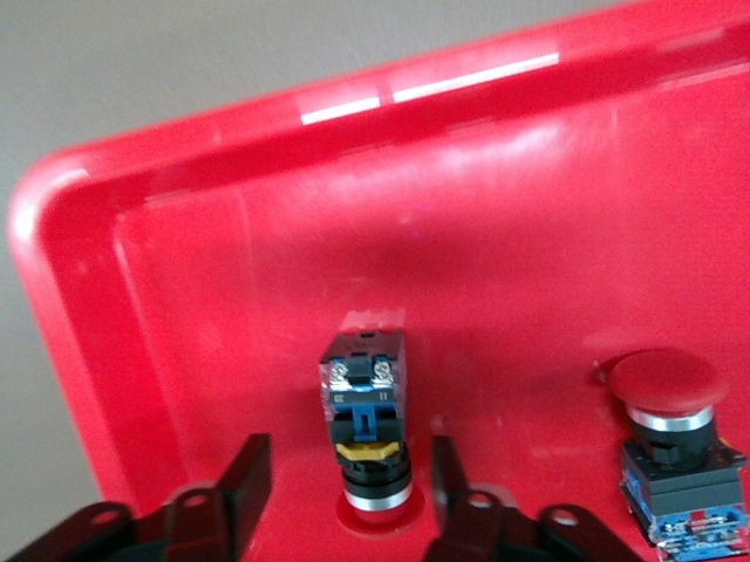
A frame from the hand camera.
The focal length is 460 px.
**What side-to-side motion aligns the claw with the red button near 366,427 in cm? Leave out the unit. Positive means right.**
0.6

**What side-to-side motion aligns the claw with the red tray near 70,340 in cm? Leave out the unit. Use signs: + is right.**
-11.3

**What's the approach distance from the fingertips to the red button near 366,427 in cm? Leave out the unit.**
1.0

**In the camera's picture, would you move the gripper up or down to point at the red tray near 70,340?**
up

**In the approach direction, what's the distance between the fingertips and the red tray near 70,340 in cm? Leave out the unit.**
1.9

